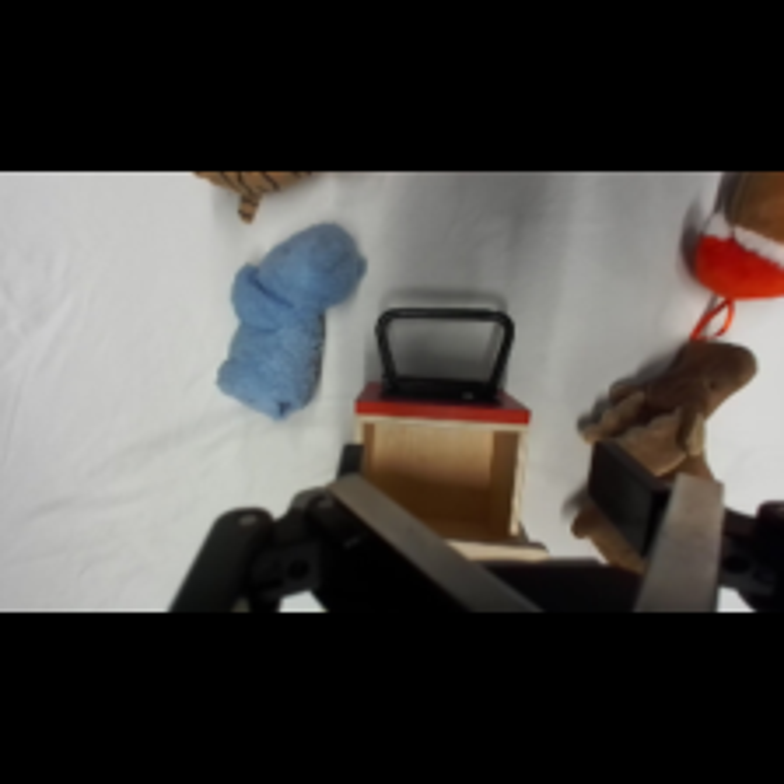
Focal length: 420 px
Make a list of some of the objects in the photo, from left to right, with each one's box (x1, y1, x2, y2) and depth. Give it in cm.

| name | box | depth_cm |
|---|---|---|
| blue plush toy | [217, 224, 368, 420] | 30.2 |
| wooden drawer box | [357, 385, 532, 542] | 36.6 |
| brown plush toy | [574, 340, 756, 570] | 31.6 |
| red and brown plush toy | [693, 172, 784, 336] | 29.7 |

